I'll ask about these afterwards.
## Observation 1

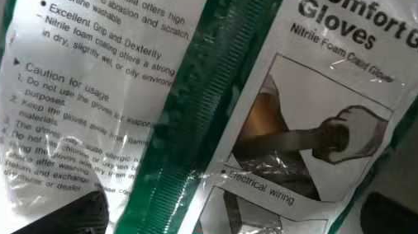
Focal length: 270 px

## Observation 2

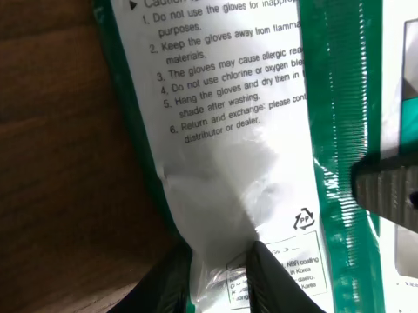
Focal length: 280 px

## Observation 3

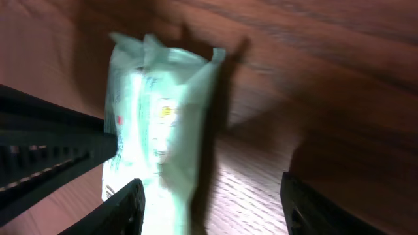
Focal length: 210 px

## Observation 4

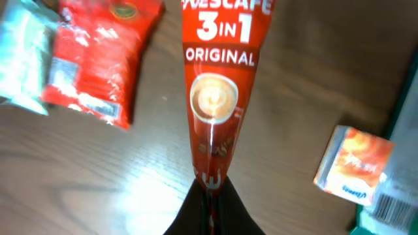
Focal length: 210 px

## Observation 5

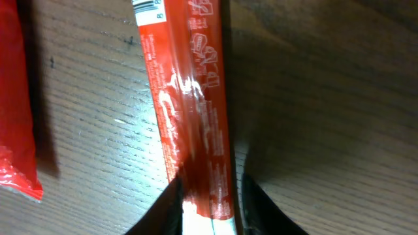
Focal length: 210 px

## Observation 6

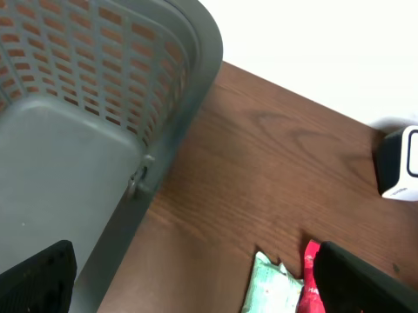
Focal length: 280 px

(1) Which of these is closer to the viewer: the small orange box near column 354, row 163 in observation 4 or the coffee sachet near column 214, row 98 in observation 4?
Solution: the coffee sachet
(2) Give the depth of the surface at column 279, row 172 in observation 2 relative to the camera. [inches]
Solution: 4 inches
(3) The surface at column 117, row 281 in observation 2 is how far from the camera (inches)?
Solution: 4 inches
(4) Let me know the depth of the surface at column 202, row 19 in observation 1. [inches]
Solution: 4 inches
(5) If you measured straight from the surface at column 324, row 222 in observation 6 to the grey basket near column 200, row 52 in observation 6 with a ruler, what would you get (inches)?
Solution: 16 inches
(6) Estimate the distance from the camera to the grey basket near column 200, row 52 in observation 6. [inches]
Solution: 9 inches
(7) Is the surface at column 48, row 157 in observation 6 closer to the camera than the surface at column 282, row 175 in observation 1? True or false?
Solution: false
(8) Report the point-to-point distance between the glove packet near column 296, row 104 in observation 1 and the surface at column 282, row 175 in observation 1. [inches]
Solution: 1 inch
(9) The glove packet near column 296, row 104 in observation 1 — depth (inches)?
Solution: 4 inches
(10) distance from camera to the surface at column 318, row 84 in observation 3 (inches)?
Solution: 4 inches
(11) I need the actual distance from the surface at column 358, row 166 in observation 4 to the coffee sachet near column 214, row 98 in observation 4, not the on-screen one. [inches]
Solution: 9 inches
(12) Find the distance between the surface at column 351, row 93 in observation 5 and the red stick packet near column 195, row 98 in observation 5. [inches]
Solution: 2 inches
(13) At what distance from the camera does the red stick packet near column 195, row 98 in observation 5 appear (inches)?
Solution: 3 inches
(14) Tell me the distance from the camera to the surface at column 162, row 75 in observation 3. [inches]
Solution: 4 inches
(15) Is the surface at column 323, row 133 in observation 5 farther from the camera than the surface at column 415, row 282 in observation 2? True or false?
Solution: false
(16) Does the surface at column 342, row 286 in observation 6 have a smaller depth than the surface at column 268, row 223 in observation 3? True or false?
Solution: true
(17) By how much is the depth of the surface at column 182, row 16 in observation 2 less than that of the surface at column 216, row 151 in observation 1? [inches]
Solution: 1 inch
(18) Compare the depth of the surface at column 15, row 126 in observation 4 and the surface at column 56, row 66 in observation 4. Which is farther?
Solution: the surface at column 15, row 126 in observation 4
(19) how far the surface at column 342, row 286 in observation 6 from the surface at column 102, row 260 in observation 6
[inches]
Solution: 5 inches
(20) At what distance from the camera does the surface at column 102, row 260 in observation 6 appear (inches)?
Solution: 6 inches
